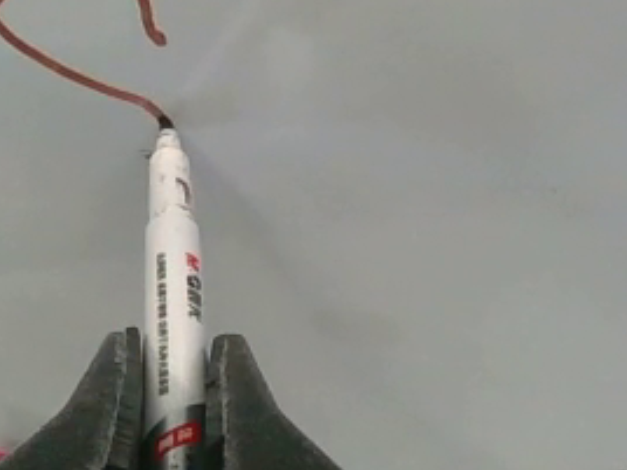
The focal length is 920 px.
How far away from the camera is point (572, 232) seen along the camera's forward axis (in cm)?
19.6

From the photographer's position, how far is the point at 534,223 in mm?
196

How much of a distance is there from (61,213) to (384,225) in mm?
76

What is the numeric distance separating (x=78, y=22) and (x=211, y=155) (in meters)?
0.039

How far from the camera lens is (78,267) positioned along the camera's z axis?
227 millimetres

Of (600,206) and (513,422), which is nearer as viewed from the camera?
(600,206)

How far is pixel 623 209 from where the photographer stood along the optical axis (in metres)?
0.191

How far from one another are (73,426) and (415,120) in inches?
4.05

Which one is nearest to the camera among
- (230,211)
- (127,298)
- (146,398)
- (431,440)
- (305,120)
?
(146,398)

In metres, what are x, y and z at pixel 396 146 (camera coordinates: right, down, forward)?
(0.016, -0.018, 0.187)

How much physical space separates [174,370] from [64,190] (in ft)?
0.299

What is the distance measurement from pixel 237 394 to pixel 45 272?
13.0 centimetres

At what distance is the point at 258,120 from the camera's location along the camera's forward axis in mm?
187

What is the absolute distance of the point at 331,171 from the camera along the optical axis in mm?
194

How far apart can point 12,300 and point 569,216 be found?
0.142m

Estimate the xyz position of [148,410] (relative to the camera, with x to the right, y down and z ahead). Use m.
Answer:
(-0.022, 0.023, 0.118)

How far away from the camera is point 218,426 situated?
0.104m

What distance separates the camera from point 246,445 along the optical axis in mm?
97

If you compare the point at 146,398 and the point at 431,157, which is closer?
the point at 146,398

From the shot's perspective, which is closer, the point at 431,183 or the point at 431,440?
the point at 431,183

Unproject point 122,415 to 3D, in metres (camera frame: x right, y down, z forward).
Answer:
(-0.022, 0.021, 0.106)

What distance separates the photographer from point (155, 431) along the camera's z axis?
0.116 metres

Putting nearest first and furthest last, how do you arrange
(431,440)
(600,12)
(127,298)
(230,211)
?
(600,12) < (230,211) < (127,298) < (431,440)
